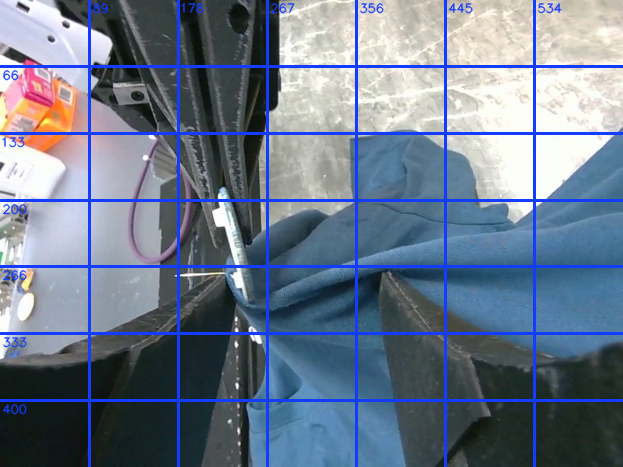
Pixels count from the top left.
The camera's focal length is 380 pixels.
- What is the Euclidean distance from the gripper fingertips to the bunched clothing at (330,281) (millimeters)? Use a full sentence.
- The distance separating the bunched clothing at (330,281) from the fingertips is 10 mm.
